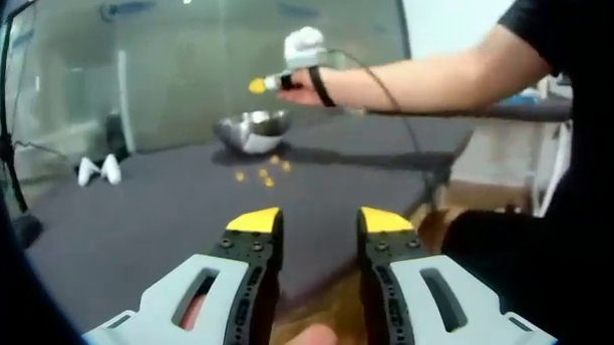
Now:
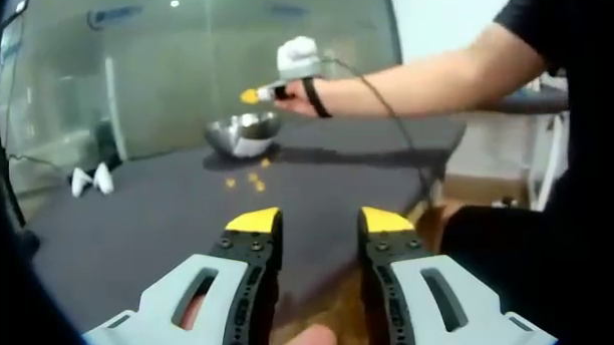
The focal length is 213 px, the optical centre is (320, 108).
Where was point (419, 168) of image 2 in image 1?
[424, 172]
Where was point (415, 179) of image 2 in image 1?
[419, 182]
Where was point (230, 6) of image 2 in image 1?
[243, 5]
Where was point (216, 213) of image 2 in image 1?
[222, 208]
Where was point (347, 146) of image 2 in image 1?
[355, 147]
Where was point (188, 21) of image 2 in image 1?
[200, 18]
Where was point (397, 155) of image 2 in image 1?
[403, 158]
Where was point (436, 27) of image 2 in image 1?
[447, 32]
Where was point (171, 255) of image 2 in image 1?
[178, 245]
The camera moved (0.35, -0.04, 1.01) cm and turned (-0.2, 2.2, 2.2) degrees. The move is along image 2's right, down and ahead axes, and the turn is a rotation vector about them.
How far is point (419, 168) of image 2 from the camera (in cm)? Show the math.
Same point in image 1: (424, 172)
Lens distortion: too large to triangulate
Depth by eye ~ 30.6 cm
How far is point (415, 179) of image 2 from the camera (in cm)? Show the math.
Same point in image 1: (419, 182)
Lens distortion: too large to triangulate
Depth by eye ~ 27.8 cm
